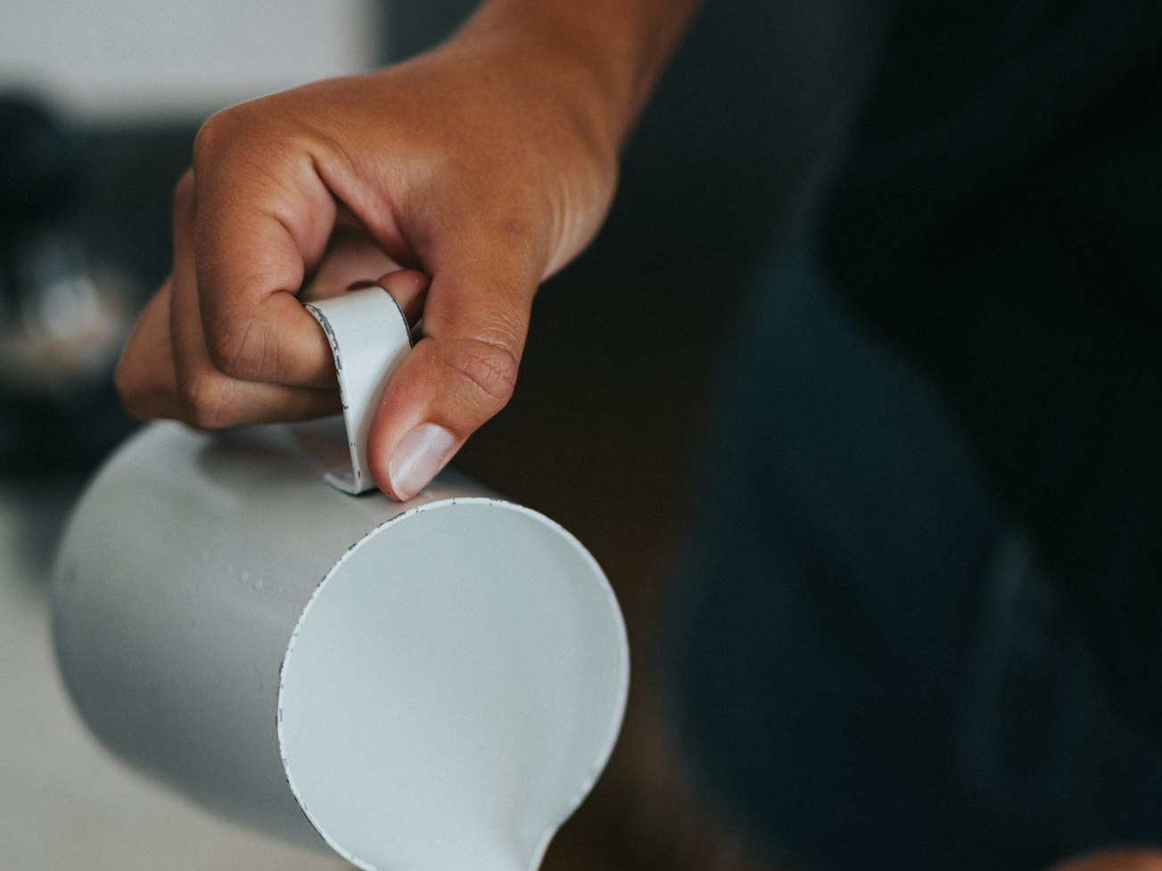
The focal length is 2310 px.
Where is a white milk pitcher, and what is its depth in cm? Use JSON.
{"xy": [347, 648], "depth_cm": 42.5}
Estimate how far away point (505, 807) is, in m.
0.463
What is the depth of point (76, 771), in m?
0.535
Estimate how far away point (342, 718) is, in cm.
42.8
